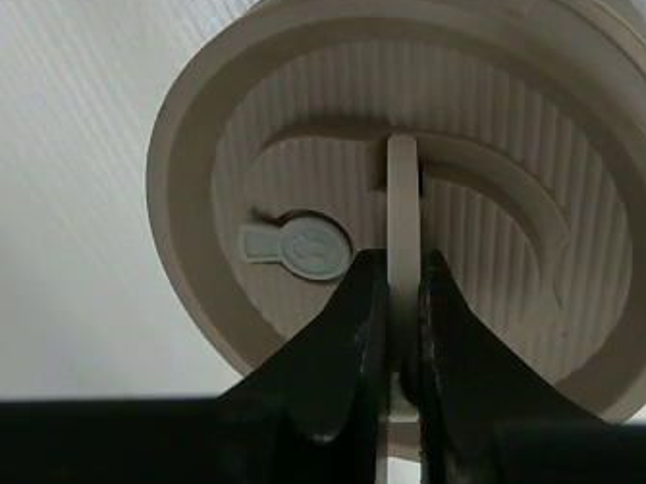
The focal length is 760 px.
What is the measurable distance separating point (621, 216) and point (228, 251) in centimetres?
8.2

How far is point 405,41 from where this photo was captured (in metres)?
0.128

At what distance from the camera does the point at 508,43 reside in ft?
0.399

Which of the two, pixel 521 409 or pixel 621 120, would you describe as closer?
pixel 521 409

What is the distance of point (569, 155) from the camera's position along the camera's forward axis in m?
0.130

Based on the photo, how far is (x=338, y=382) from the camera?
8.6 cm

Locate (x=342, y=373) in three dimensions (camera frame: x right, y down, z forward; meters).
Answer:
(0.002, 0.015, 0.088)

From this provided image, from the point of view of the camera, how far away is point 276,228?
0.154m

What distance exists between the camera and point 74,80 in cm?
23.0

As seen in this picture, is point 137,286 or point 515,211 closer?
point 515,211

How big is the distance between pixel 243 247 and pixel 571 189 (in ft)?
0.222

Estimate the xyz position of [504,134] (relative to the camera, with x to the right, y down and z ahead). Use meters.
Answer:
(0.033, -0.019, 0.132)

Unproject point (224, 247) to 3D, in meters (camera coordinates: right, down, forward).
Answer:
(-0.021, 0.001, 0.166)

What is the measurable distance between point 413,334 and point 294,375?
0.020 metres

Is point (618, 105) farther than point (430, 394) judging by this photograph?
Yes

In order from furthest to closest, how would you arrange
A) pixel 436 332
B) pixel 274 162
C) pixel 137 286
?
pixel 137 286 > pixel 274 162 > pixel 436 332

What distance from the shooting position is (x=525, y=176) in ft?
0.441

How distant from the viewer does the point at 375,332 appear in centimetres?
10.2

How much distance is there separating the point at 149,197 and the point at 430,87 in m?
0.066

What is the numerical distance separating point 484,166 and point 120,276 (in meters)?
0.175

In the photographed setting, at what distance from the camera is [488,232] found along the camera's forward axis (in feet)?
0.462

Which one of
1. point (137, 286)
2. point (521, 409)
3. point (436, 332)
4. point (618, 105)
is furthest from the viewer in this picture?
point (137, 286)

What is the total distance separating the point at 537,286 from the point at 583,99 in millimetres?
39
